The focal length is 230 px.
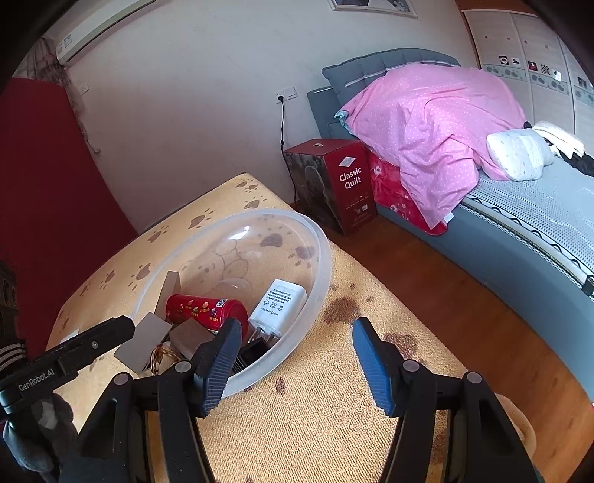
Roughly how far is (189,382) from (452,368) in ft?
0.489

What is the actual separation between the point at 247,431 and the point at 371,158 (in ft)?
4.543

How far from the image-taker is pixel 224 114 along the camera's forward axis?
48.77 inches

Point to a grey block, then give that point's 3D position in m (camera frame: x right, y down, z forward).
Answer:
(143,342), at (-0.132, 0.068, 0.154)

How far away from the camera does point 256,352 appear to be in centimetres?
14.4

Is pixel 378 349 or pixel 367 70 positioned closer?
pixel 378 349

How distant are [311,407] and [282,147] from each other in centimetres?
158.4

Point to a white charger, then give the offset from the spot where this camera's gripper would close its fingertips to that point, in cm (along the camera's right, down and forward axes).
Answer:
(278, 308), offset (-1.6, -0.1, 4.0)

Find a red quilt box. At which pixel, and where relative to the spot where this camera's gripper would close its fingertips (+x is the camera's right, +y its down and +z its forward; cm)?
(334,186), offset (19.4, -44.5, 104.9)

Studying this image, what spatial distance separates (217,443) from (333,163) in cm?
121.4

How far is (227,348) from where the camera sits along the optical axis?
0.094 metres

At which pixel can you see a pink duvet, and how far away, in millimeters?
(438, 123), 657 millimeters

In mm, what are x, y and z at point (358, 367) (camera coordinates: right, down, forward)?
(40, 71, 139)

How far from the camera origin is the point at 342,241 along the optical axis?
133.6 cm

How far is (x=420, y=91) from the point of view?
736mm

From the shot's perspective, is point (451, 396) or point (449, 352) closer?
point (451, 396)

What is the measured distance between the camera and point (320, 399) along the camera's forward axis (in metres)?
0.130

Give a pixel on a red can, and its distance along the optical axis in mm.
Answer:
(201,308), 175 mm

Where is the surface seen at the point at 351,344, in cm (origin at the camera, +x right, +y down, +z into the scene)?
(3.8, 5.9, 15.4)

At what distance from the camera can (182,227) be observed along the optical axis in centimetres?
41.2

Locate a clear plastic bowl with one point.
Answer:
[319, 238]

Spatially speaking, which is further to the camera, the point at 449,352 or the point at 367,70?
the point at 367,70

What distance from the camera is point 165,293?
0.213 metres
